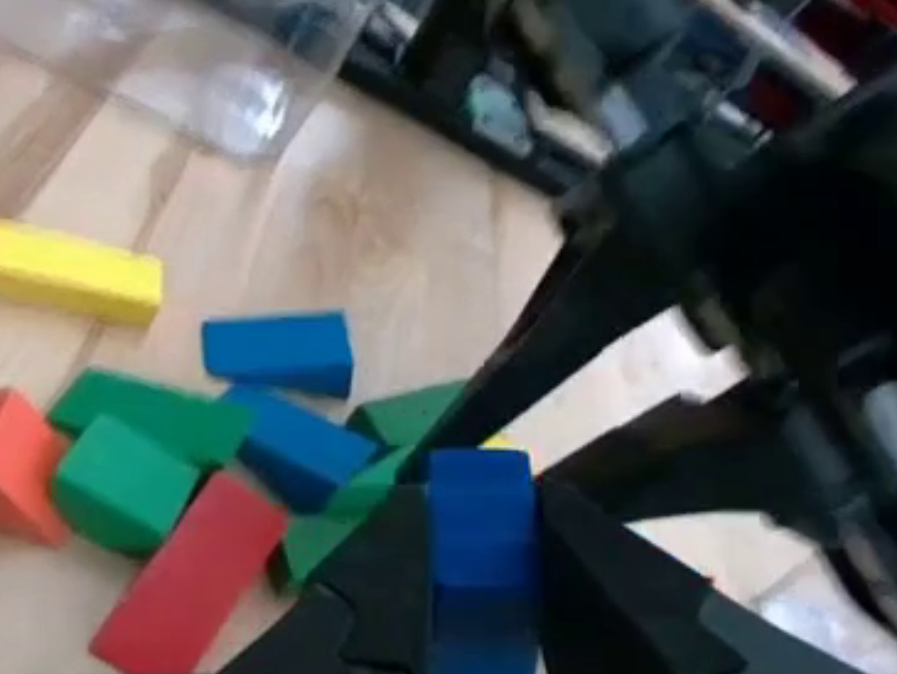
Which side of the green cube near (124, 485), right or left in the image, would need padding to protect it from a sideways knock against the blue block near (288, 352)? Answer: right
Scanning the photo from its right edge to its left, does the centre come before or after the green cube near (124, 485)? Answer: before
